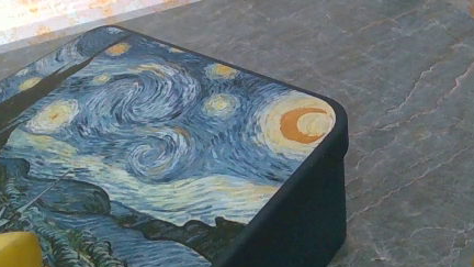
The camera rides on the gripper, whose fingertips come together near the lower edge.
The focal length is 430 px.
side offset from the gripper to the painted box @ 176,179	28 millimeters to the left
TCP to the painted box @ 176,179 along tool axis	52 millimeters
